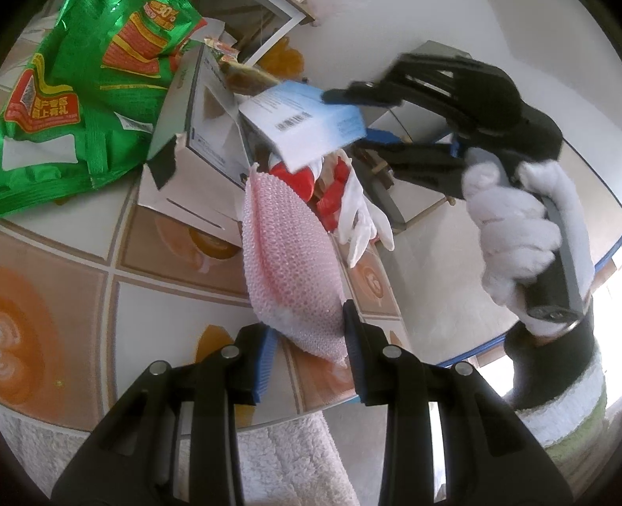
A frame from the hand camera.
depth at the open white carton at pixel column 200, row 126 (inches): 4.4
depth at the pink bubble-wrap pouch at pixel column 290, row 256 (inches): 3.6
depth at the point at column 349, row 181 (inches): 10.7
